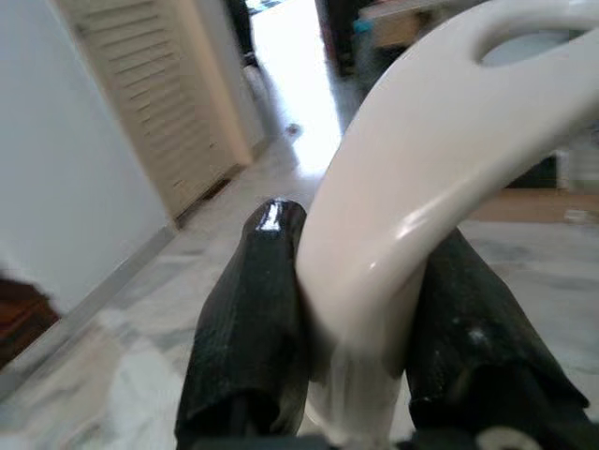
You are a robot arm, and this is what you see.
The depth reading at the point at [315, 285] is 6.2 centimetres.
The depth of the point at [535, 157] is 7.2 centimetres.
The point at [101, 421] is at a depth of 91.2 centimetres.
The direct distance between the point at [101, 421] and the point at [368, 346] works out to 108.9 centimetres.
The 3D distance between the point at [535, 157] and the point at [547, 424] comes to 5.0 centimetres.
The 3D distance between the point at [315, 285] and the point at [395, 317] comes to 1.4 centimetres.
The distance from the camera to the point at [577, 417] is 7.2 centimetres.
